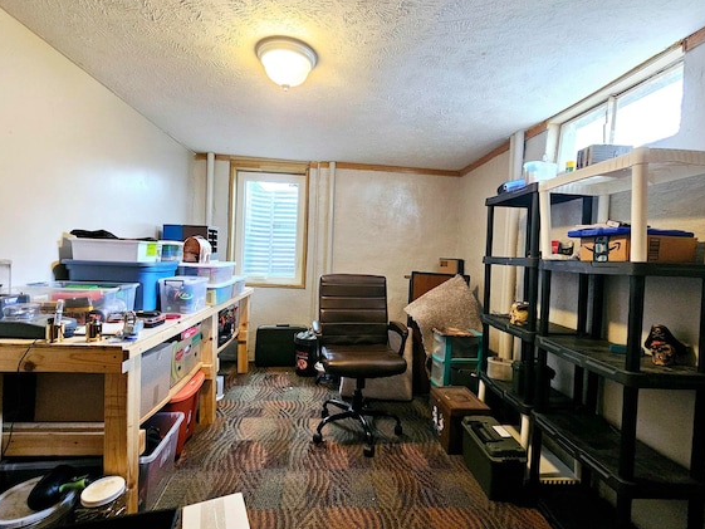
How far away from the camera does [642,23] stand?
129cm

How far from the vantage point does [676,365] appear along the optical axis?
1.30 meters

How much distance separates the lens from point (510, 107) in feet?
6.82

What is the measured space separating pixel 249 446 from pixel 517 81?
2.69m

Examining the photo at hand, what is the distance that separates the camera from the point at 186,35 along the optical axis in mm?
1449

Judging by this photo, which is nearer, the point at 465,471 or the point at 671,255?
the point at 671,255

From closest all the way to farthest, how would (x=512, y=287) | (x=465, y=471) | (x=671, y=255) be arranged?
1. (x=671, y=255)
2. (x=465, y=471)
3. (x=512, y=287)

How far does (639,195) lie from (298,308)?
10.1 ft

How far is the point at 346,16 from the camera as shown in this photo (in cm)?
131

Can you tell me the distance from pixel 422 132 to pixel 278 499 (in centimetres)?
262

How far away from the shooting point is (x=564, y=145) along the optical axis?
86.5 inches

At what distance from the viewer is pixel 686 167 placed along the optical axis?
1226mm

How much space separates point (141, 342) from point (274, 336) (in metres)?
2.17

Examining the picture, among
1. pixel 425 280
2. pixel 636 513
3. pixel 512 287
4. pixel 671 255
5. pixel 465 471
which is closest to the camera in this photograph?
pixel 671 255

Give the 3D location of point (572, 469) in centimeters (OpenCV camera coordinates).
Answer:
(124, 115, 185)

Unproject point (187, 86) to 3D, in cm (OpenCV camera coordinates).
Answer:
(-102, -111, 193)

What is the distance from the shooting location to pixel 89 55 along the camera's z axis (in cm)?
164

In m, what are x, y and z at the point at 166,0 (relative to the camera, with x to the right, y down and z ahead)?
(-0.74, -1.06, 1.24)

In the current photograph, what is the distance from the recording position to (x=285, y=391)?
2871 millimetres

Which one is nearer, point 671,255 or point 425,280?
point 671,255

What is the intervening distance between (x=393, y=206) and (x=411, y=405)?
2.09m

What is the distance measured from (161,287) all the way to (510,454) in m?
2.15
